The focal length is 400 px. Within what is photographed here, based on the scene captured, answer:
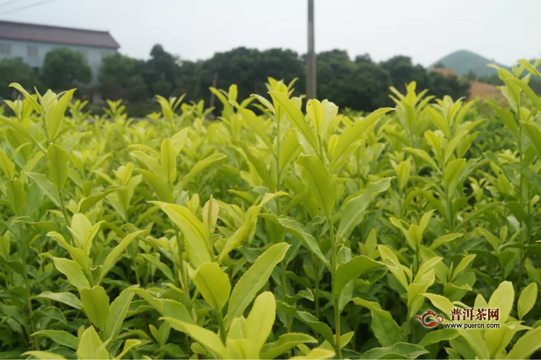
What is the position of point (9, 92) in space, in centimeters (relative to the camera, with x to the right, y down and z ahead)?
(-3678, -1231, 5641)

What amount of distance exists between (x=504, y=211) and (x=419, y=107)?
0.95 meters

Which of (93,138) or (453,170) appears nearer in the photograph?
(453,170)

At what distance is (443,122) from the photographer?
205 centimetres

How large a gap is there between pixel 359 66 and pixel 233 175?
48747mm

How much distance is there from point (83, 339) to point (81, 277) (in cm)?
27

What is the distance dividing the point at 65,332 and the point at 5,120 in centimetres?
90

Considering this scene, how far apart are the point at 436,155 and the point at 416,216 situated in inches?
16.0

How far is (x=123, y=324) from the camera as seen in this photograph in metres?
1.71

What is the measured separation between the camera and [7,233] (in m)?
1.94

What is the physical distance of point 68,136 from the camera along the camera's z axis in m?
3.60

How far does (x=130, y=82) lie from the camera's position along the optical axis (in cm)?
6550

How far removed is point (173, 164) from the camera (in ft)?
4.70

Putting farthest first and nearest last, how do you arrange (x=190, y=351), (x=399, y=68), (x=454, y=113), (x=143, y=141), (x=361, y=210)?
1. (x=399, y=68)
2. (x=143, y=141)
3. (x=454, y=113)
4. (x=190, y=351)
5. (x=361, y=210)

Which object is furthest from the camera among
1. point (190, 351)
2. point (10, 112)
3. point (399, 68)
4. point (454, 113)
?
point (399, 68)

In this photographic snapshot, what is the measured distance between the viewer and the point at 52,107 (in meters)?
1.72

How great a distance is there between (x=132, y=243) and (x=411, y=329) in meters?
1.24

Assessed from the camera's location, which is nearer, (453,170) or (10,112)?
(453,170)

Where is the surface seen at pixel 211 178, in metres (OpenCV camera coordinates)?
(-0.39, -0.01, 2.60)

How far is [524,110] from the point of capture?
78.7 inches

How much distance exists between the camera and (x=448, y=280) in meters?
1.51

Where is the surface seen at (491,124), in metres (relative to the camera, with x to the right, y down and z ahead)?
(3.35, -0.84, 6.07)

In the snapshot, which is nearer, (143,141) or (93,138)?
(143,141)
